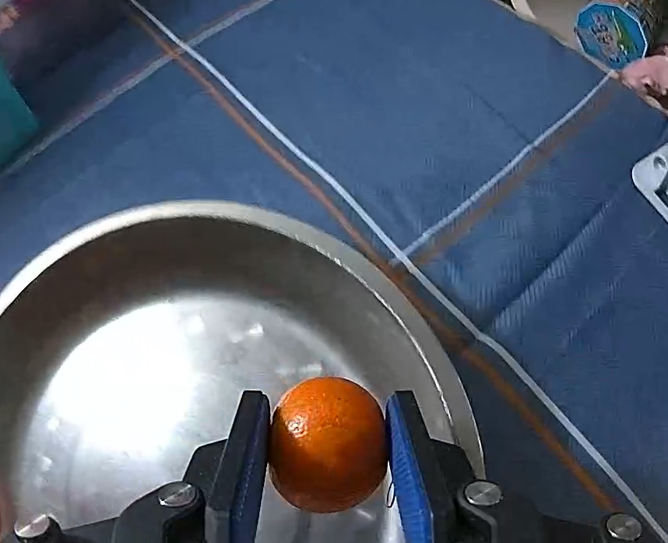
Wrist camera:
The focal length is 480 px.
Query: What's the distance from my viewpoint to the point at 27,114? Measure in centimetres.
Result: 27.2 centimetres
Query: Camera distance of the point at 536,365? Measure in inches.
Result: 7.0 inches
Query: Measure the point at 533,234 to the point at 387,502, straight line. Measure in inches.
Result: 5.2 inches
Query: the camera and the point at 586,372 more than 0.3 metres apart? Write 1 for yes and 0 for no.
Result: 0
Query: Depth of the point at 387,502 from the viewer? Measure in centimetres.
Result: 16.0 centimetres
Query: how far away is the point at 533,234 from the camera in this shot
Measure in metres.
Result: 0.204 metres
